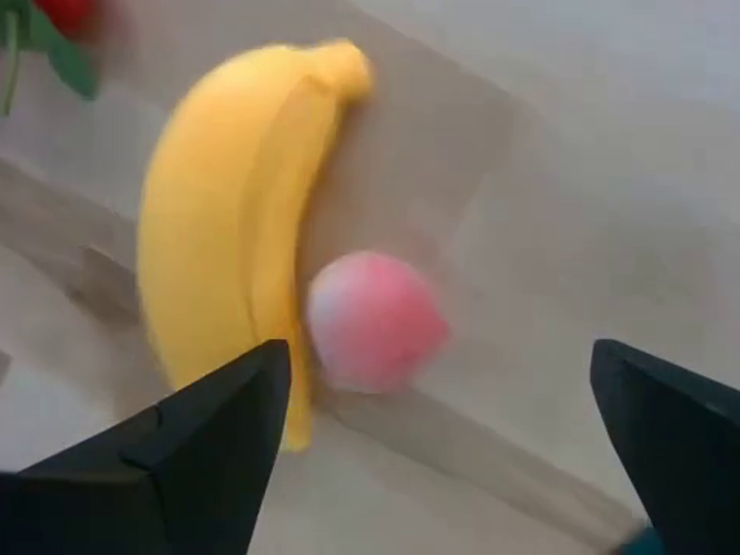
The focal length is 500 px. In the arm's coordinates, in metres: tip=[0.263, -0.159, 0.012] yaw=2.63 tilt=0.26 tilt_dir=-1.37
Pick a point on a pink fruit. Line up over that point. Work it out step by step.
Pink fruit: pixel (375, 322)
Spot straight below the gripper: (462, 333)
Gap right in the image ≈ -0.016 m
Gap up in the image ≈ 0.008 m
Image right, in the arm's axes = (cos(yaw), sin(yaw)) = (cos(2.63), sin(2.63)) = (-0.872, 0.490)
Image up, in the arm's axes = (-sin(yaw), cos(yaw)) = (-0.490, -0.872)
Move = gap right × image right + gap up × image up = -0.016 × (-0.872, 0.490) + 0.008 × (-0.490, -0.872) = (0.010, -0.015) m
Target = tip + move = (0.263, -0.159) + (0.010, -0.015) = (0.273, -0.174) m
Length of the move = √(0.010² + (-0.015)²) = 0.018 m
Already lined up (within 0.02 m)? 0.018 < 0.02, so yes
